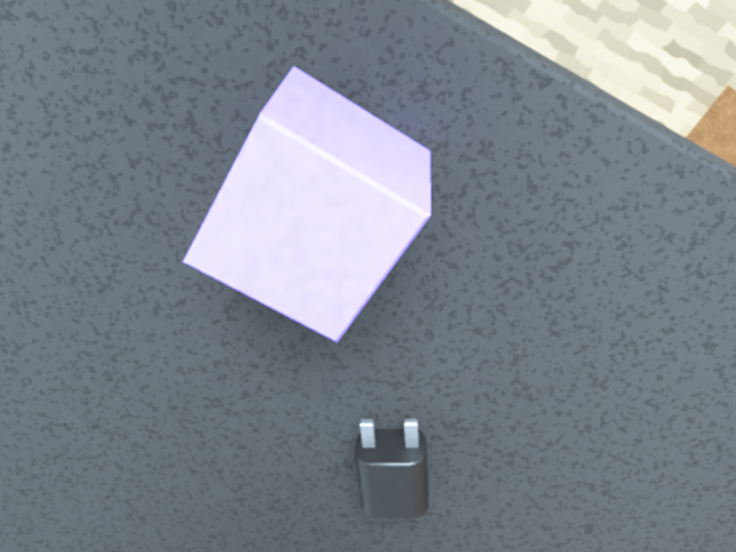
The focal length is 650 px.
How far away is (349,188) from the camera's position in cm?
20.6

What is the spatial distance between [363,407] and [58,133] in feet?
0.625

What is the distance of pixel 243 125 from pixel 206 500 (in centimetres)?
23.2

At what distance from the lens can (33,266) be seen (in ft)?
1.003

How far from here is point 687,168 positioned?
0.258m

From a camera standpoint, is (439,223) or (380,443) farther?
(380,443)

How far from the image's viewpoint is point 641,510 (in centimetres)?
36.1

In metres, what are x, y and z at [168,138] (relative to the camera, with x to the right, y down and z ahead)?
(-0.082, -0.056, 0.268)

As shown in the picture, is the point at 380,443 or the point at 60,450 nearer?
the point at 380,443

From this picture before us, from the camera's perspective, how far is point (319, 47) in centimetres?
24.5

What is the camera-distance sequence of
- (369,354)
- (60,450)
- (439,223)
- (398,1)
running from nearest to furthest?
(398,1), (439,223), (369,354), (60,450)

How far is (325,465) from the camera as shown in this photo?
360 mm

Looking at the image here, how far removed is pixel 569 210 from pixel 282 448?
0.198 m

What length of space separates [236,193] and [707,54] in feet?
3.799

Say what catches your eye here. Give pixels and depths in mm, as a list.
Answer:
- charger (392, 470): 322 mm
- block (315, 208): 211 mm

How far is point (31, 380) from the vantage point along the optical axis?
0.343m

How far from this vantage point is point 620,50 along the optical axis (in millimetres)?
1125

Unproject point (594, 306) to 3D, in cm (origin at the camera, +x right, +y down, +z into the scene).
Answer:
(10.3, 1.4, 29.4)
